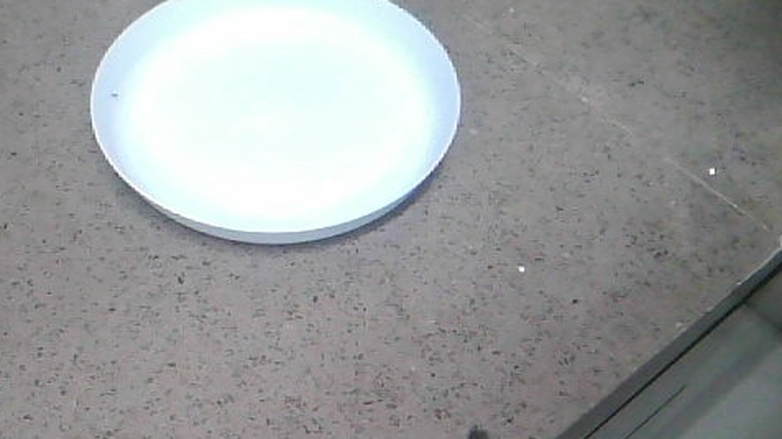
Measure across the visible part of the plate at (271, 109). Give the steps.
Actual size: about 18.2 cm
Opposite edges: (91, 109), (459, 109)
Apparent size = 459 - 91 = 368 px
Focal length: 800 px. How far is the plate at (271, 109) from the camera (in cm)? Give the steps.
Depth = focal length * actual size / apparent size = 800 * 18.2 / 368 = 39.6 cm
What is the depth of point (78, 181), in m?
0.397
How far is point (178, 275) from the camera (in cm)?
36.6
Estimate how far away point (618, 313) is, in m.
0.354
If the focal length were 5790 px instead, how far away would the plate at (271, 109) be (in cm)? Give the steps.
Depth = focal length * actual size / apparent size = 5790 * 18.2 / 368 = 286.4 cm
